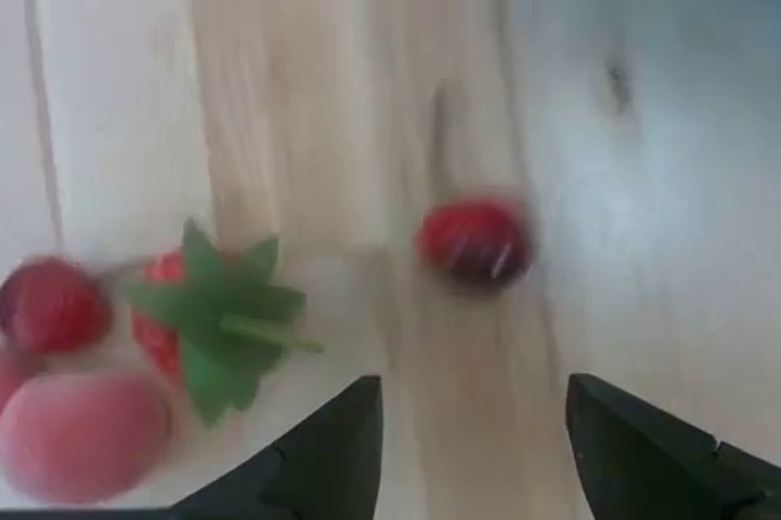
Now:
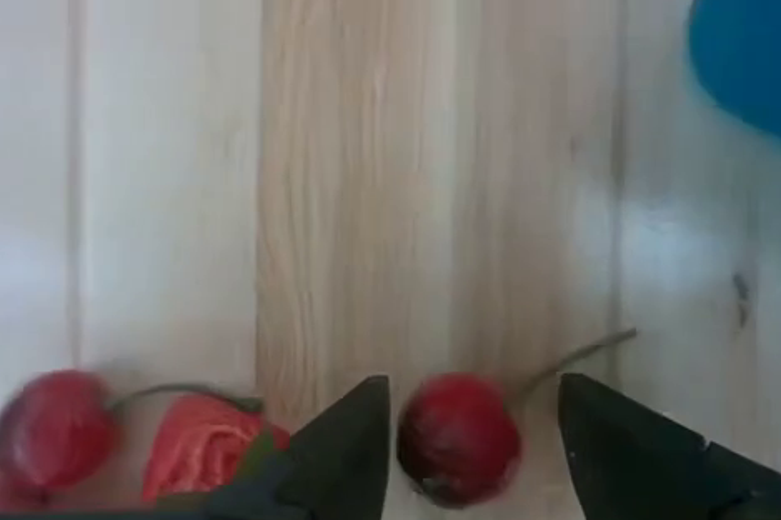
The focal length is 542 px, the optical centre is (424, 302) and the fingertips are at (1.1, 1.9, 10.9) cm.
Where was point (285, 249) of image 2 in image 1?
[228, 126]
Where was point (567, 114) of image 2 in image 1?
out of view
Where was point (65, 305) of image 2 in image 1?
[46, 201]
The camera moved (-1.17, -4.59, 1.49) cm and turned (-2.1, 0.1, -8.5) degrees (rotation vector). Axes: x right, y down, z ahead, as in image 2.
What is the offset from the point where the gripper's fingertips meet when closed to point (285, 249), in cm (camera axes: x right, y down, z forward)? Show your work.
In image 1: (228, 126)
Lens distortion: small
With the camera's turn undone = (228, 126) rotated by (2.1, -0.1, 8.5) degrees = (254, 76)
Parallax in y = 76 - 249 = -173 px
Pixels from centre = 76 - 302 = -226 px
Depth = (focal length · move down - pixels from centre · move ahead) / parallax = (542 · (-4.59) - (-226) · 1.49) / (-173) = (-2487.78 - (-336.74)) / (-173) = -2151.04 / (-173) = 12.4 cm
Right of the camera = (x - centre x) · depth / focal length = (285 - 424) · 12.4 / 542 = -3.2 cm
Down from the camera = (y - centre y) · depth / focal length = (249 - 302) · 12.4 / 542 = -1.2 cm
Offset = (right, down, depth) - fingertips = (-3.2, -1.2, 12.4) - (1.1, 1.9, 10.9) = (-4.3, -3.1, 1.5) cm
Between the fingers? no
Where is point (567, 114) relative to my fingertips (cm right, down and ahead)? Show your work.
In image 1: out of view, so can't triangulate
Depth by eye ≈ 11.1 cm
Right of the camera = (x - centre x) · depth / focal length = (567 - 424) · 11.1 / 542 = 2.9 cm
Down from the camera = (y - centre y) · depth / focal length = (114 - 302) · 11.1 / 542 = -3.9 cm
Offset = (right, down, depth) - fingertips = (2.9, -3.9, 11.1) - (1.1, 1.9, 10.9) = (1.8, -5.8, 0.2) cm
Between the fingers? no
